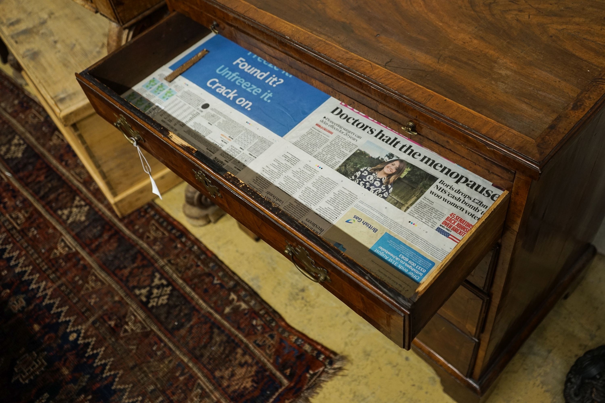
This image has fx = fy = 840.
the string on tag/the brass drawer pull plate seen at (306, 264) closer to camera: the brass drawer pull plate
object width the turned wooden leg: 10 cm
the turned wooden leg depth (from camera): 202 cm
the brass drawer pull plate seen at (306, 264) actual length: 8 cm
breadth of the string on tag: 2 cm
